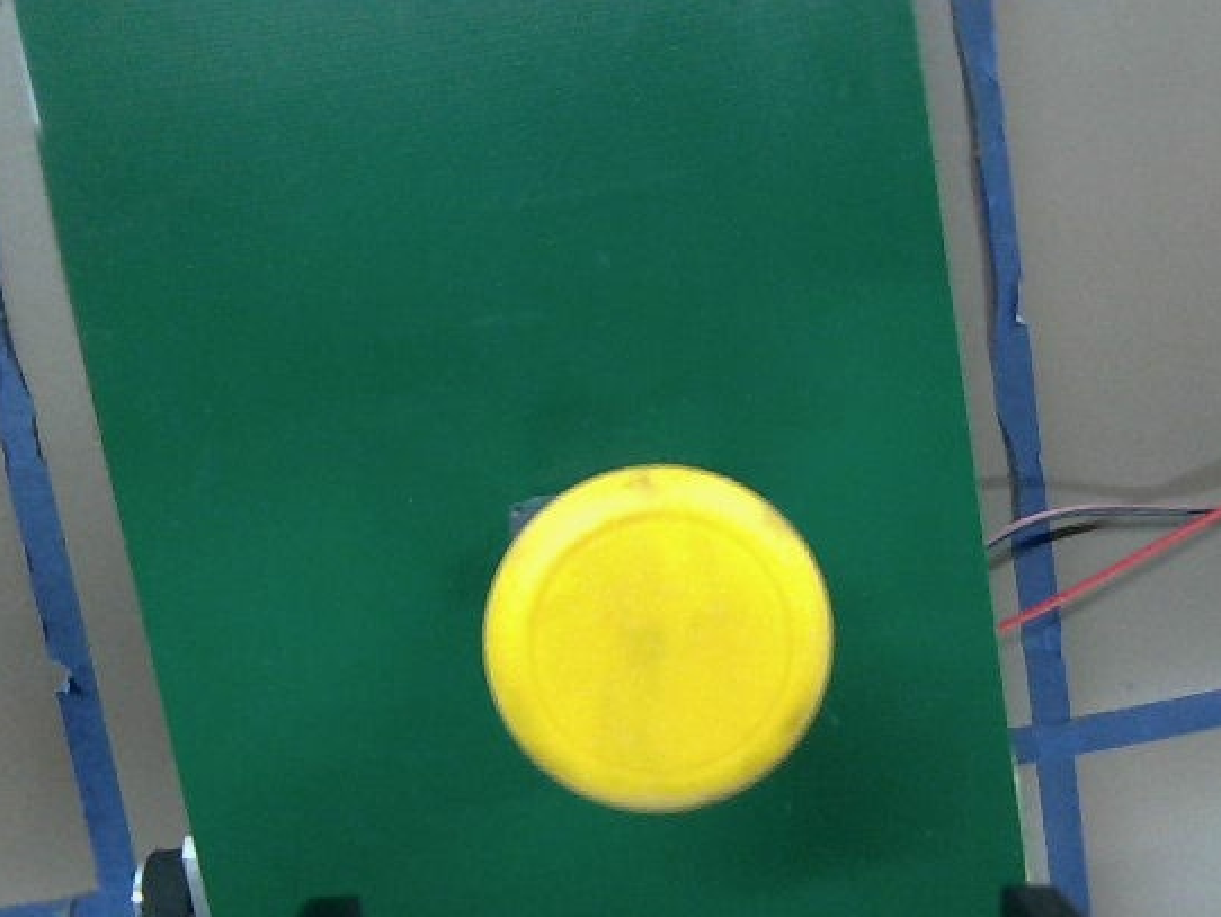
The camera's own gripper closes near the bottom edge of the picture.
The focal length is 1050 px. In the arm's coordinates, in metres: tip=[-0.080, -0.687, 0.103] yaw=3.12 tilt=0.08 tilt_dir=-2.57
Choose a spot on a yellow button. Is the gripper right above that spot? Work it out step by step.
Yellow button: at (656, 634)
Going straight down, the gripper lands at: (650, 840)
Error right in the image ≈ -0.003 m
Error up in the image ≈ 0.046 m
Image right, in the arm's axes = (cos(yaw), sin(yaw)) = (cos(3.12), sin(3.12)) = (-1.000, 0.022)
Image up, in the arm's axes = (-sin(yaw), cos(yaw)) = (-0.022, -1.000)
Move = error right × image right + error up × image up = -0.003 × (-1.000, 0.022) + 0.046 × (-0.022, -1.000) = (0.002, -0.046) m
Goal = tip + move = (-0.080, -0.687) + (0.002, -0.046) = (-0.078, -0.733) m
Length of the move = √(0.002² + (-0.046)²) = 0.046 m
Lined up (within 0.02 m)? 0.046 ≥ 0.02, so no
